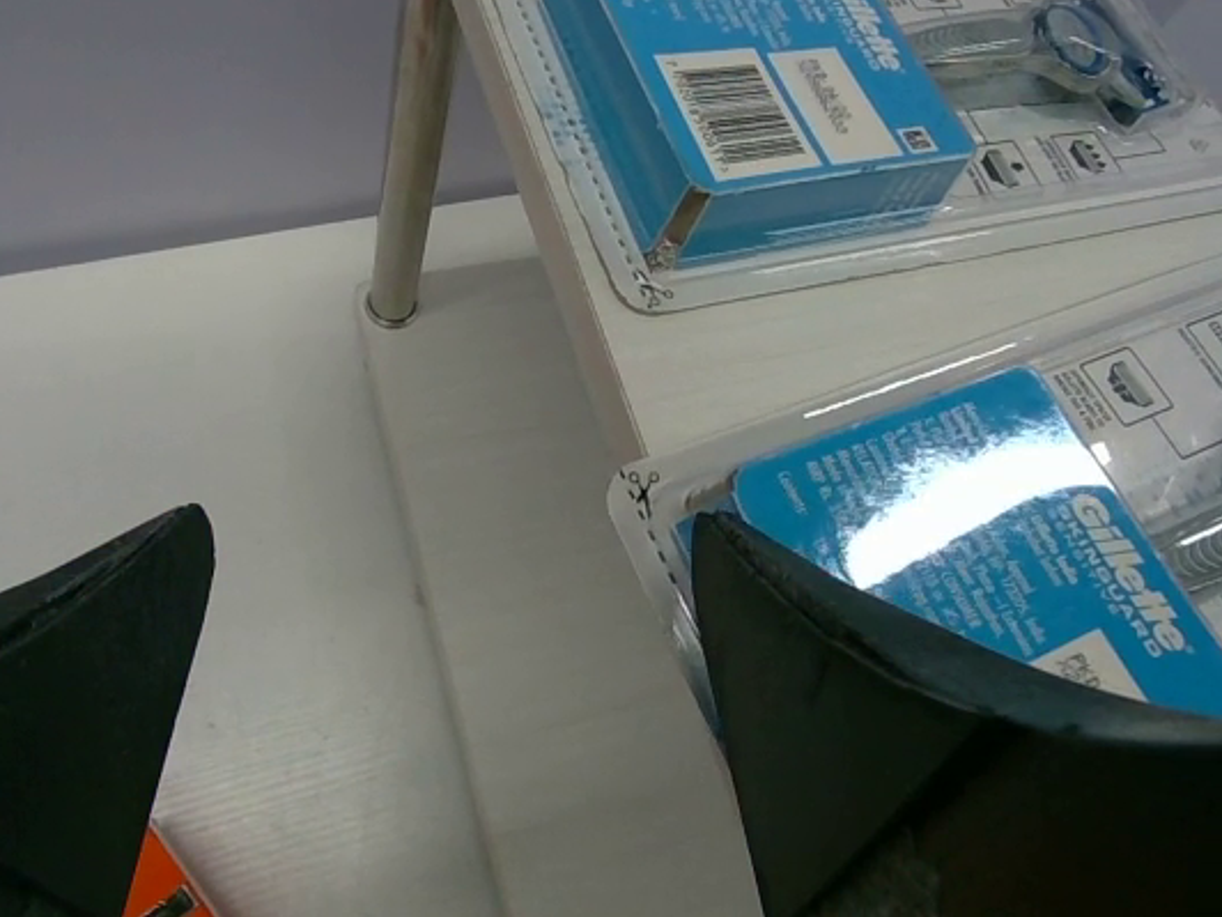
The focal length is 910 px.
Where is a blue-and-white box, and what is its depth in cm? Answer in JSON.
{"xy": [761, 111], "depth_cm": 18.3}
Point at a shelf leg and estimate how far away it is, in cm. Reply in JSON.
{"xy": [430, 26], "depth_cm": 31.3}
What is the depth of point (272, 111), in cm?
50.0
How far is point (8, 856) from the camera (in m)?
0.086
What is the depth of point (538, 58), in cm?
20.9
